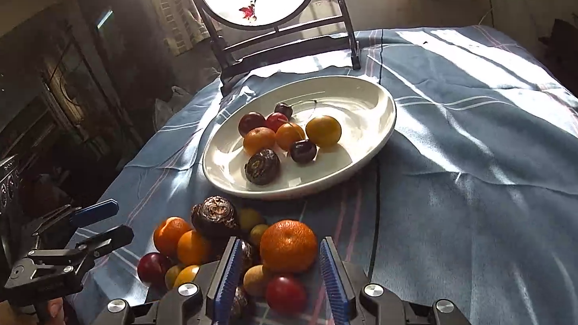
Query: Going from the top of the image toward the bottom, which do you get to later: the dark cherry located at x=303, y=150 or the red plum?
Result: the red plum
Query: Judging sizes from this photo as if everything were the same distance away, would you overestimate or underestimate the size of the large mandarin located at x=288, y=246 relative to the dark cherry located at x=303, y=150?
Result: overestimate
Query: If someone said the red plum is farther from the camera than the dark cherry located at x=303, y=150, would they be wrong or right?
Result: wrong
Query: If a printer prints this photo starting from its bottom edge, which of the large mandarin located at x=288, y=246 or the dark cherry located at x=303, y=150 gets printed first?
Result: the large mandarin
